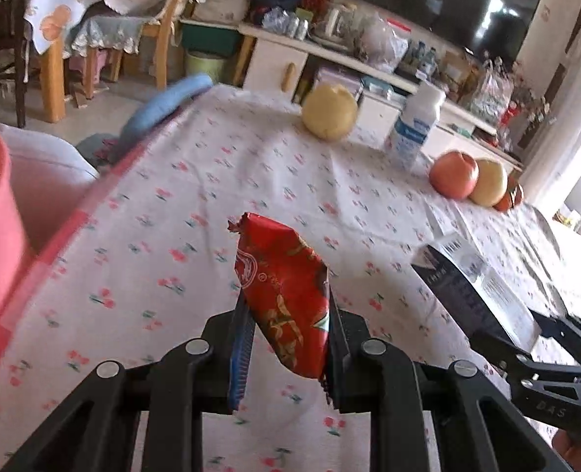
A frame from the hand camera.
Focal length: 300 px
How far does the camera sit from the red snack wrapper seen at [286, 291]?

3.9 inches

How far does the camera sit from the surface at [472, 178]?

15.0 inches

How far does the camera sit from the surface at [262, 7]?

43.2 inches

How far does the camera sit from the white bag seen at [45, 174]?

8.3 inches

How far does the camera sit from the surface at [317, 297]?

3.7 inches

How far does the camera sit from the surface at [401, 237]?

11.9 inches

